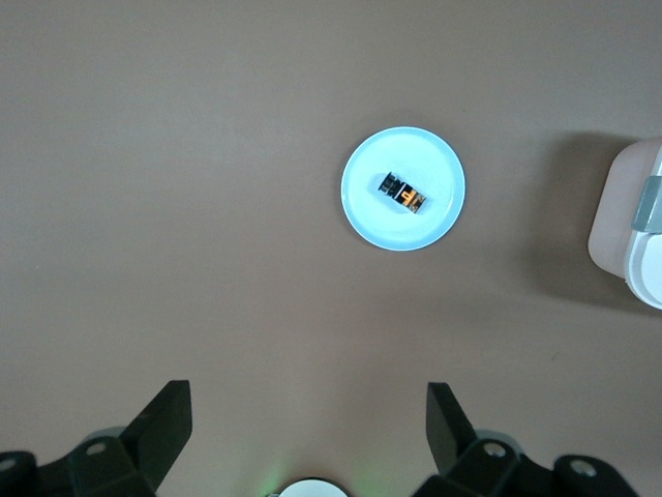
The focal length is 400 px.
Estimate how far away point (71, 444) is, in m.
0.739
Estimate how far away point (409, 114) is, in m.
0.604
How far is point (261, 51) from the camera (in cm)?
60.1
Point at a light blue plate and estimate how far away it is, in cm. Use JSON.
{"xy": [364, 220], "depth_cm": 62.7}
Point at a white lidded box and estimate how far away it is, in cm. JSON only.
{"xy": [625, 223], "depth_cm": 51.6}
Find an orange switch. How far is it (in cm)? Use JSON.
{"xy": [404, 193], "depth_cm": 58.5}
